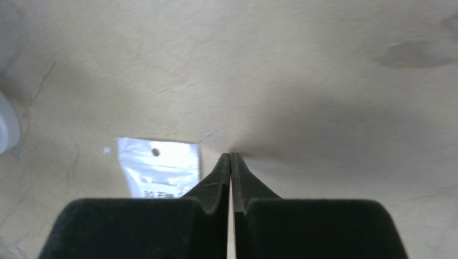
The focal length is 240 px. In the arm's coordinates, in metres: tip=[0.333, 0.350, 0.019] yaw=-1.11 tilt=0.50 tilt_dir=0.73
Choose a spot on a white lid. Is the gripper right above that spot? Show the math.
White lid: pixel (10, 125)
Going straight down, the gripper lands at: (232, 153)
Gap right in the image: about -0.157 m
Gap up in the image: about 0.013 m
Image right, in the arm's axes = (cos(yaw), sin(yaw)) = (cos(-1.11), sin(-1.11)) = (0.445, -0.896)
Image up, in the arm's axes = (-sin(yaw), cos(yaw)) = (0.896, 0.445)
Move = gap right * image right + gap up * image up = -0.157 * (0.445, -0.896) + 0.013 * (0.896, 0.445) = (-0.058, 0.146) m
Target = tip + move = (0.333, 0.350) + (-0.058, 0.146) = (0.275, 0.496) m
Distance to move = sqrt((-0.058)^2 + 0.146^2) = 0.157 m
Lined up (within 0.02 m)? 0.157 >= 0.02, so no
